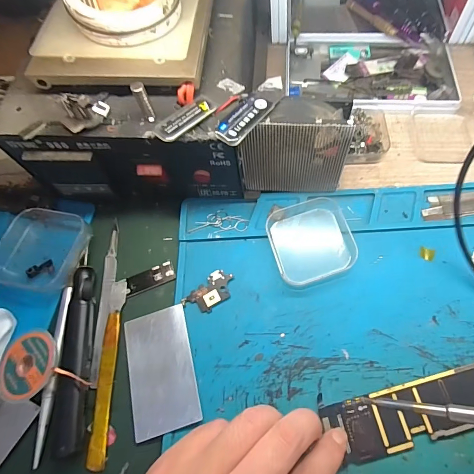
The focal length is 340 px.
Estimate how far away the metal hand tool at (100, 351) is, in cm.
26.0
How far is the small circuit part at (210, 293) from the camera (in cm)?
25.9
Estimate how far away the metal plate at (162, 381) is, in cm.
23.7
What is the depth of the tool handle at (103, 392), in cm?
23.3
